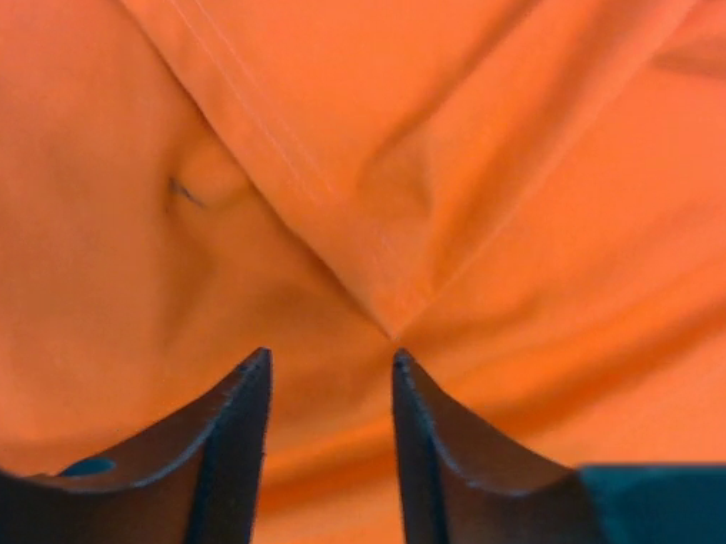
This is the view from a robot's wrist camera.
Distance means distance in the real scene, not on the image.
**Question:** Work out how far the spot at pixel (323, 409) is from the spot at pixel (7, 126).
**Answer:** roughly 5.2 inches

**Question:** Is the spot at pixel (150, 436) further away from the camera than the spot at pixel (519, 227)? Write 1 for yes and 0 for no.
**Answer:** 0

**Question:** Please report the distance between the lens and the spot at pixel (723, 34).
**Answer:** roughly 7.3 inches

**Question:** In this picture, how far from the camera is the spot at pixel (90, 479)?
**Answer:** roughly 2.6 inches

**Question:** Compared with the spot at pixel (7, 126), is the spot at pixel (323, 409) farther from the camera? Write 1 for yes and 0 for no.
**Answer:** 1

